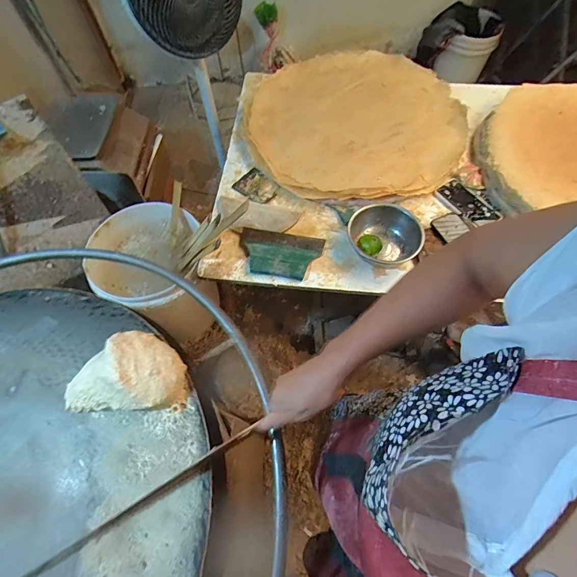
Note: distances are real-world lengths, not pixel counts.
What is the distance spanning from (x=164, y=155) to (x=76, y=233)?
25.52 inches

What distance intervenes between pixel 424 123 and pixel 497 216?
13.37 inches

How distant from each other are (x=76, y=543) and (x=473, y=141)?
121.2 centimetres

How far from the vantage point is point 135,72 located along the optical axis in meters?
2.231

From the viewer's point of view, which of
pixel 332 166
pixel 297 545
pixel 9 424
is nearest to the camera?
pixel 9 424

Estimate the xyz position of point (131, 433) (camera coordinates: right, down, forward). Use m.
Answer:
(-0.215, 0.198, 0.481)

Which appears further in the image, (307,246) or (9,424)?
(307,246)

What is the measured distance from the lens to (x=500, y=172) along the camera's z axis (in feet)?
2.891

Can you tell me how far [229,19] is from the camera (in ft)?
3.025

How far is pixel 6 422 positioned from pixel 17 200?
21.29 inches

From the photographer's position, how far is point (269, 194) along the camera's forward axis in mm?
918

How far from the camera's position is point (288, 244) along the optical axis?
2.755 feet

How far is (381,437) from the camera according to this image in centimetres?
28.0

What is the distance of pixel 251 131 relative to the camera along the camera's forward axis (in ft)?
3.256

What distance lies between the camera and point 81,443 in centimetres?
47.7

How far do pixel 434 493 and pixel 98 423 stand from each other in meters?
0.442

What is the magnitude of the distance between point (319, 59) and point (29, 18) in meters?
1.129

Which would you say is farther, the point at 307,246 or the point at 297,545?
the point at 297,545

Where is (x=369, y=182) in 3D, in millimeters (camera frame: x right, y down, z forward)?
(213, -279, 923)

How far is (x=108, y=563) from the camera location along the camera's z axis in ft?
1.362

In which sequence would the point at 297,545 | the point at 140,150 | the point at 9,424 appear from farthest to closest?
the point at 140,150 > the point at 297,545 > the point at 9,424

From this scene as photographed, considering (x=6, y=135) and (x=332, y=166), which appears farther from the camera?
(x=332, y=166)

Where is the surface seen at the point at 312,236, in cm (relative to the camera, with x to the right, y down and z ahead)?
(5.8, -12.8, 86.2)
